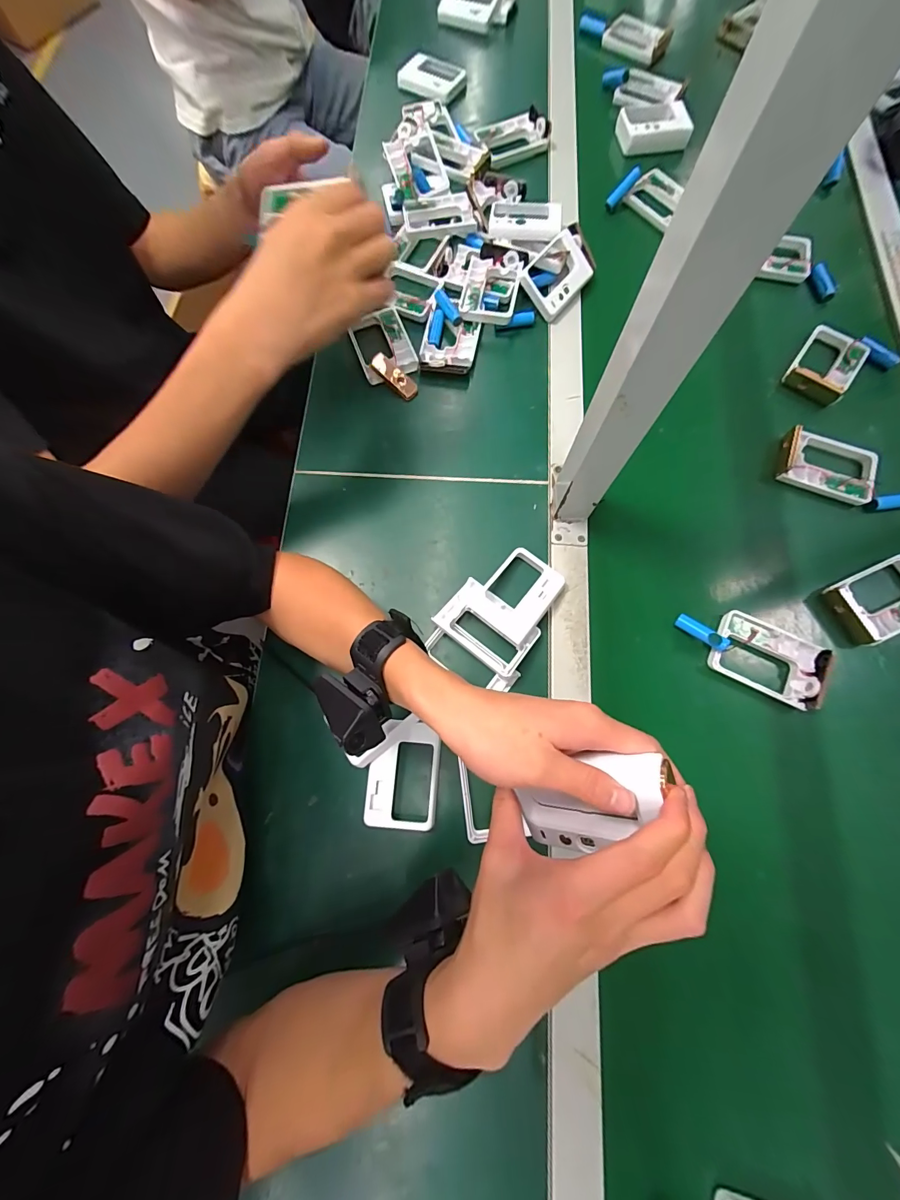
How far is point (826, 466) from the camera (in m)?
0.45
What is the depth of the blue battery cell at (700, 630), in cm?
40.3
